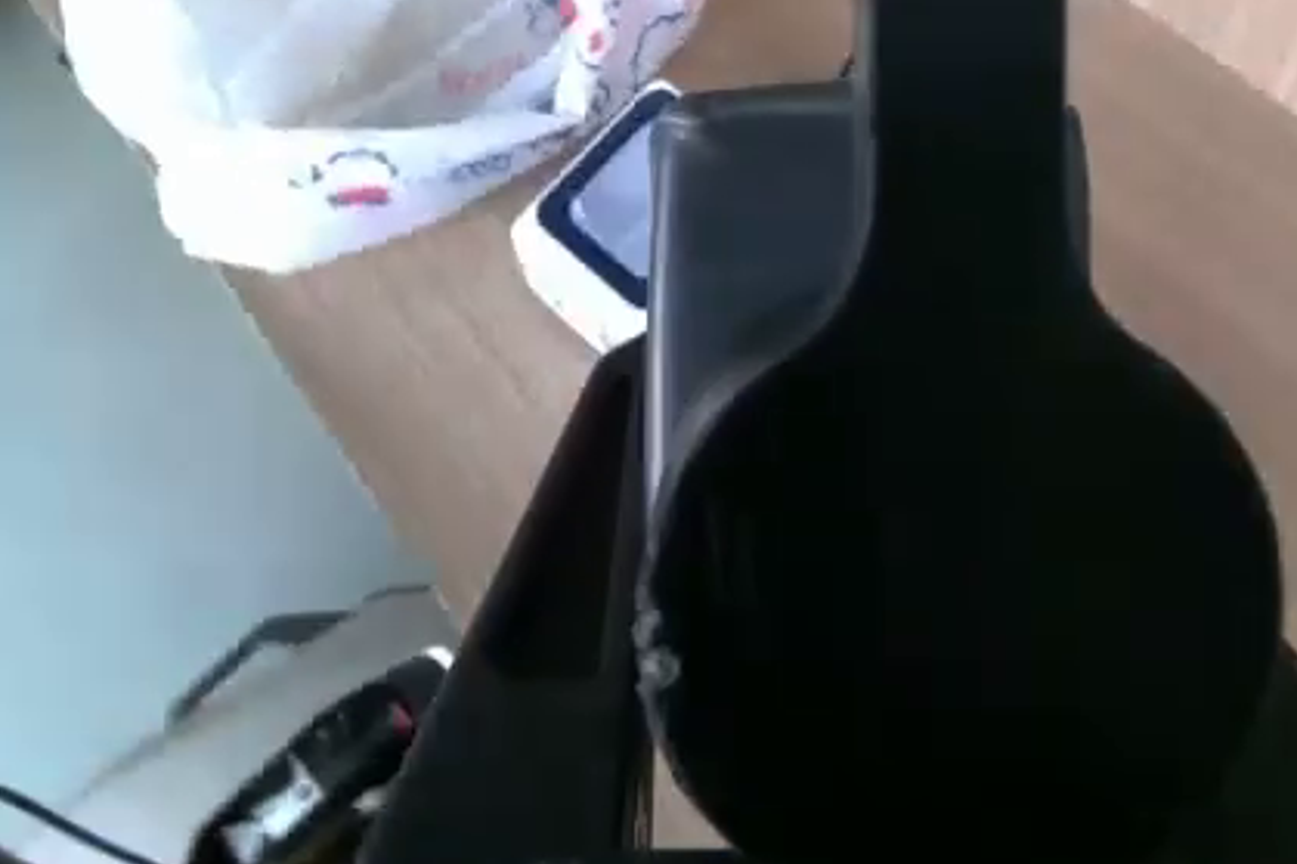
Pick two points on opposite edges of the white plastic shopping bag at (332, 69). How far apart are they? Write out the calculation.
Physical span ≈ 27.6 cm
Opposite edges: (75, 69), (654, 69)
Span in the image = 654 - 75 = 579 px
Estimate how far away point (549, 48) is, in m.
0.576
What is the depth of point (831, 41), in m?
0.570
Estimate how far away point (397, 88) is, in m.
0.584
